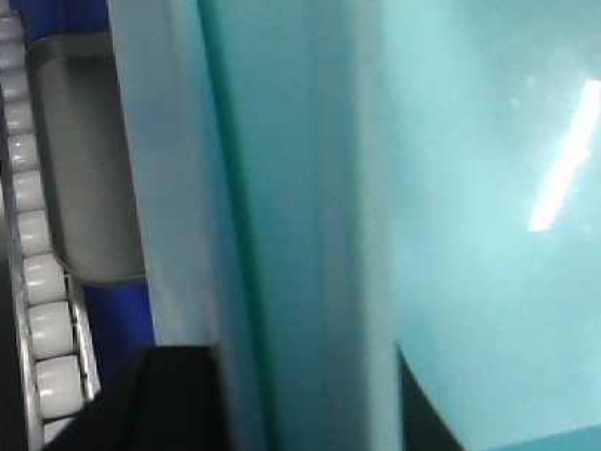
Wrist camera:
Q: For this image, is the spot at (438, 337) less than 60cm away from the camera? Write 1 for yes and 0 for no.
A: 1
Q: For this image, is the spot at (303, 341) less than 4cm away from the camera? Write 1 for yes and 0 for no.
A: 0
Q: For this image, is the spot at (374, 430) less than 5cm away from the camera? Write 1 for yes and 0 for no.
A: 0
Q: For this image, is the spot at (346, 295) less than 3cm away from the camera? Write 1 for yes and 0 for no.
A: 0
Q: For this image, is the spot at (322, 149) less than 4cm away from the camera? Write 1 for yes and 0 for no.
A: 0
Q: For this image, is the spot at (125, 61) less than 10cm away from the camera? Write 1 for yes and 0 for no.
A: 0
